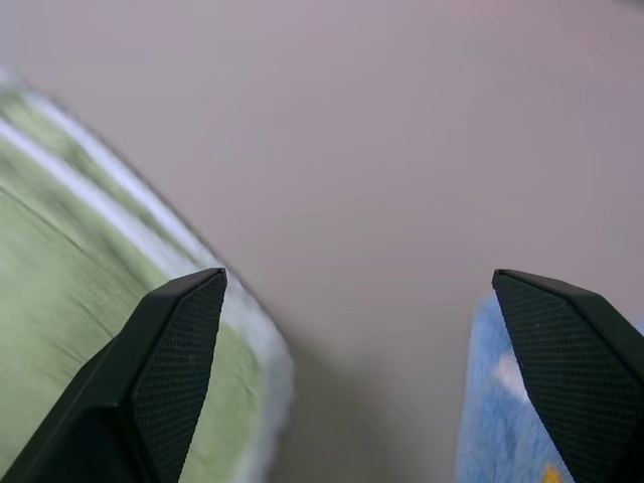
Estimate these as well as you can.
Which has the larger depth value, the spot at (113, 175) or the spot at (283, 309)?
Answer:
The spot at (113, 175).
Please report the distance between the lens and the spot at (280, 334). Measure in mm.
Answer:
Approx. 152 millimetres.
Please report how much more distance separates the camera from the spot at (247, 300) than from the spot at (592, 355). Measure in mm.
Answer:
Approx. 90 millimetres.
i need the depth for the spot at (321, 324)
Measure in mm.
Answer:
Approx. 154 millimetres.
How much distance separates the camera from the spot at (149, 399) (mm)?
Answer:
Approx. 62 millimetres.
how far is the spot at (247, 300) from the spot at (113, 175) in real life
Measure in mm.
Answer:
Approx. 88 millimetres.
